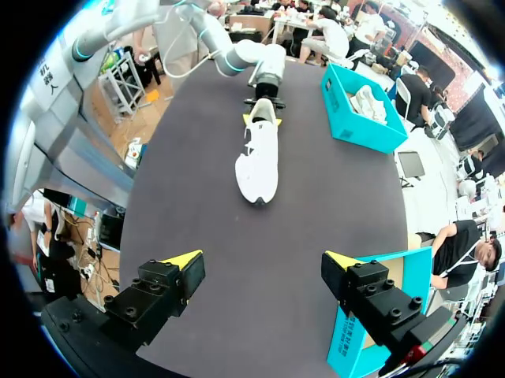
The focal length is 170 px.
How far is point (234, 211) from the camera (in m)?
0.418
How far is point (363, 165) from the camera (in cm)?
51.6
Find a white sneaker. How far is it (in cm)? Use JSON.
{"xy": [256, 173], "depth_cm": 38.2}
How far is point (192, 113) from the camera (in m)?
0.513
